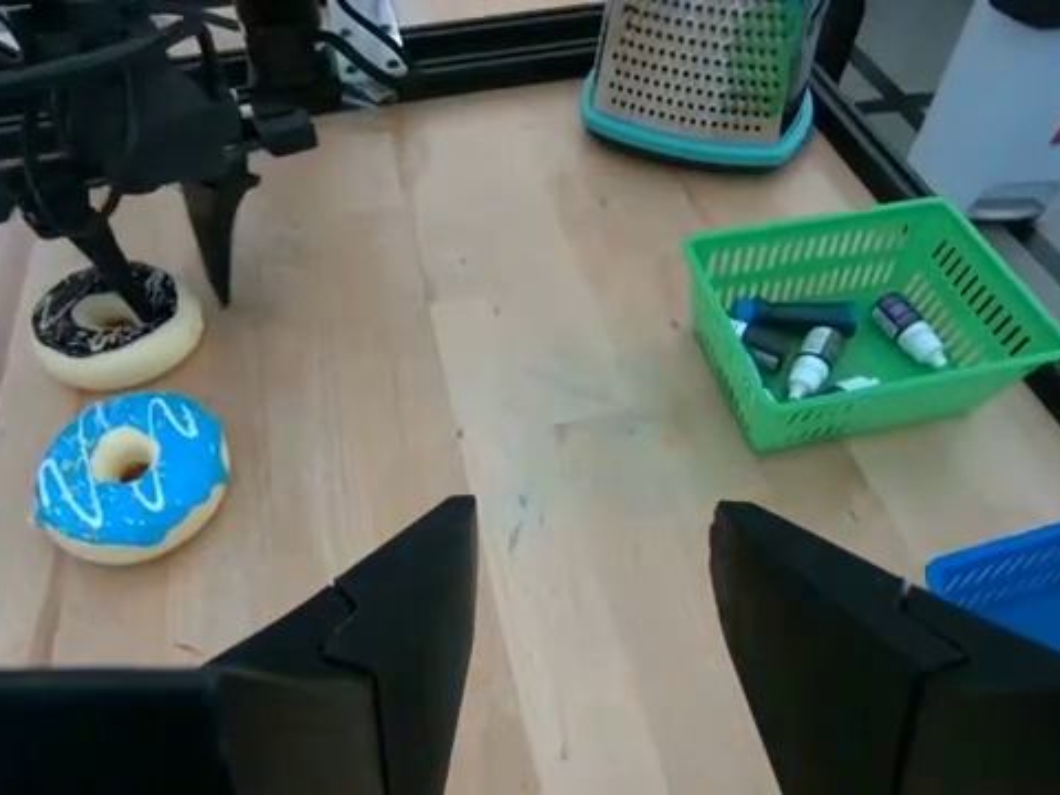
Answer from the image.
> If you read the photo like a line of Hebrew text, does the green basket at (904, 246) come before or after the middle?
Before.
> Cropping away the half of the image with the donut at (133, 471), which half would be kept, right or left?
Right.
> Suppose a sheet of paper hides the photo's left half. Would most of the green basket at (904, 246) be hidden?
No.
